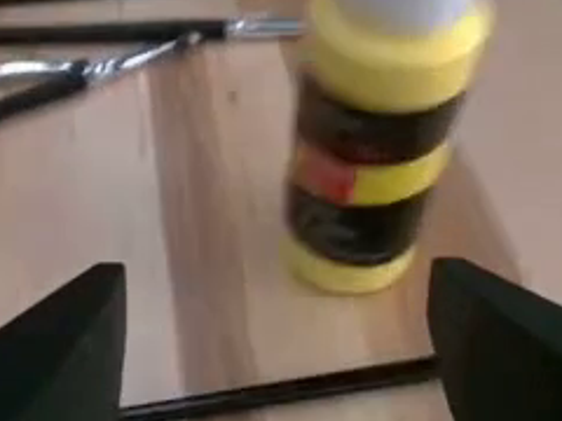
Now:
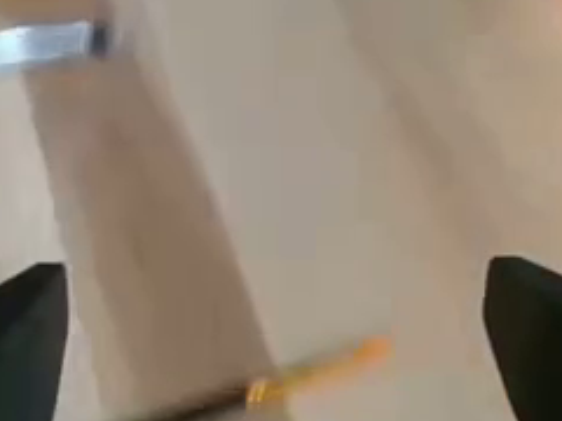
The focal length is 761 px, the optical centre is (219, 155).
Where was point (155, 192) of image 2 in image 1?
hidden
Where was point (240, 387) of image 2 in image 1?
hidden
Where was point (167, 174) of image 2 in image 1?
hidden
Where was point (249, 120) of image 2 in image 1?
[507, 109]
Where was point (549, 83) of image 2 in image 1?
out of view
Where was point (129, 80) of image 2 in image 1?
hidden
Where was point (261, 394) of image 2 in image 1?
hidden
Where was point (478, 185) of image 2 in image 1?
out of view
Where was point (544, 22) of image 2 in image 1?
out of view
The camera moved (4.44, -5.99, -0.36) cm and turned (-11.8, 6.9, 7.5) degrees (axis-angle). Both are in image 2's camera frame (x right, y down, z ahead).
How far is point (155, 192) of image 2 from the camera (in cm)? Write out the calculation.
Same point in image 1: hidden, so can't triangulate
Depth: about 21.9 cm
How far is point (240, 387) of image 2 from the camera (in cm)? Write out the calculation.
Same point in image 1: hidden, so can't triangulate
Depth: about 19.0 cm
